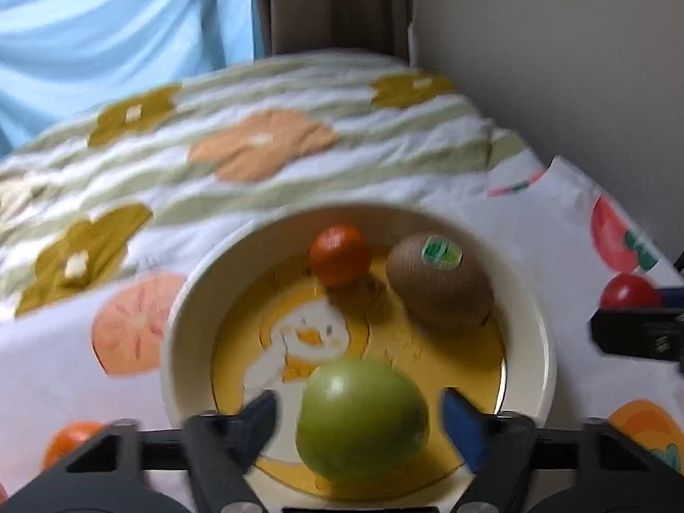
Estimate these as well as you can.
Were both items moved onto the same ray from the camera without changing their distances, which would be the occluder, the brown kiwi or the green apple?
the green apple
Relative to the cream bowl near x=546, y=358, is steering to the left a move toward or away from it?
away from
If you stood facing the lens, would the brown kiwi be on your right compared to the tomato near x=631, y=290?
yes
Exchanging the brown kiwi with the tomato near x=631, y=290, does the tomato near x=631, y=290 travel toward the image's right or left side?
left
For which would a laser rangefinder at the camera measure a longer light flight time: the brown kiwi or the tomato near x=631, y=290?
the brown kiwi
